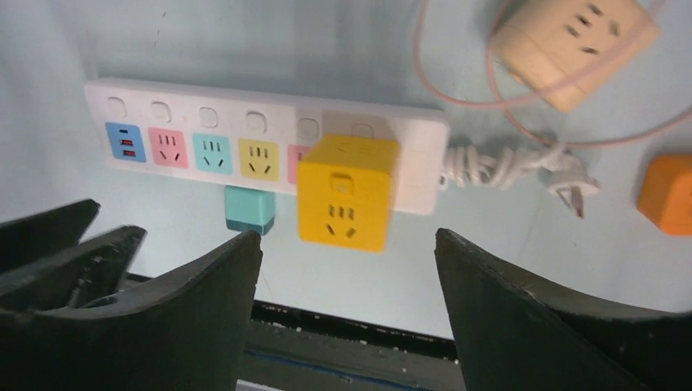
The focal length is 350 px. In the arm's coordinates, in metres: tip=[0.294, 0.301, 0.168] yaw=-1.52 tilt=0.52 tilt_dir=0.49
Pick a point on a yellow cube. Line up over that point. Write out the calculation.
Yellow cube: at (347, 169)
Where the gripper would land: (374, 181)
Offset right in the image: about -0.017 m
Offset up in the image: about 0.007 m
Image right, in the arm's axes = (cos(yaw), sin(yaw)) = (cos(-1.52), sin(-1.52)) = (0.051, -0.999)
Image up, in the arm's axes = (-sin(yaw), cos(yaw)) = (0.999, 0.051)
Move = offset right * image right + offset up * image up = -0.017 * (0.051, -0.999) + 0.007 * (0.999, 0.051) = (0.006, 0.017) m
Target = tip + move = (0.294, 0.301) + (0.006, 0.017) = (0.300, 0.318) m
Length of the move = sqrt(0.006^2 + 0.017^2) = 0.018 m
Lined up before moving (within 0.02 m)? 0.018 < 0.02, so yes
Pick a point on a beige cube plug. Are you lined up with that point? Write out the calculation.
Beige cube plug: at (558, 34)
Where the gripper would land: (374, 181)
Offset right in the image: about 0.091 m
Offset up in the image: about 0.080 m
Image right, in the arm's axes = (cos(yaw), sin(yaw)) = (cos(-1.52), sin(-1.52)) = (0.051, -0.999)
Image up, in the arm's axes = (-sin(yaw), cos(yaw)) = (0.999, 0.051)
Move = offset right * image right + offset up * image up = 0.091 * (0.051, -0.999) + 0.080 * (0.999, 0.051) = (0.085, -0.087) m
Target = tip + move = (0.294, 0.301) + (0.085, -0.087) = (0.379, 0.214) m
Length of the move = sqrt(0.085^2 + (-0.087)^2) = 0.122 m
Lined up (within 0.02 m)? 0.122 >= 0.02, so no
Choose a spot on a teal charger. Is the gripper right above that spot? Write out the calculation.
Teal charger: at (250, 204)
Where the gripper would land: (374, 181)
Offset right in the image: about -0.121 m
Offset up in the image: about -0.057 m
Image right, in the arm's axes = (cos(yaw), sin(yaw)) = (cos(-1.52), sin(-1.52)) = (0.051, -0.999)
Image up, in the arm's axes = (-sin(yaw), cos(yaw)) = (0.999, 0.051)
Move = offset right * image right + offset up * image up = -0.121 * (0.051, -0.999) + (-0.057) * (0.999, 0.051) = (-0.063, 0.118) m
Target = tip + move = (0.294, 0.301) + (-0.063, 0.118) = (0.231, 0.419) m
Length of the move = sqrt((-0.063)^2 + 0.118^2) = 0.134 m
Lined up (within 0.02 m)? 0.134 >= 0.02, so no
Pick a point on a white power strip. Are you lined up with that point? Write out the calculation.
White power strip: at (179, 130)
Where the gripper would land: (374, 181)
Offset right in the image: about -0.174 m
Offset up in the image: about 0.009 m
Image right, in the arm's axes = (cos(yaw), sin(yaw)) = (cos(-1.52), sin(-1.52)) = (0.051, -0.999)
Image up, in the arm's axes = (-sin(yaw), cos(yaw)) = (0.999, 0.051)
Move = offset right * image right + offset up * image up = -0.174 * (0.051, -0.999) + 0.009 * (0.999, 0.051) = (0.000, 0.174) m
Target = tip + move = (0.294, 0.301) + (0.000, 0.174) = (0.294, 0.475) m
Length of the move = sqrt(0.000^2 + 0.174^2) = 0.174 m
Lined up (within 0.02 m)? 0.174 >= 0.02, so no
